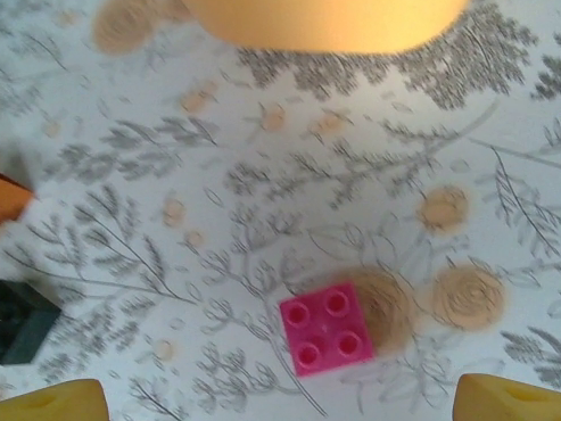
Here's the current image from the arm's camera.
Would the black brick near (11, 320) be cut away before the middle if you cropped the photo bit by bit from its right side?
No.

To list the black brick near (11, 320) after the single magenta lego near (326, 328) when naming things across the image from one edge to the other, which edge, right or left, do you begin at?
Right.

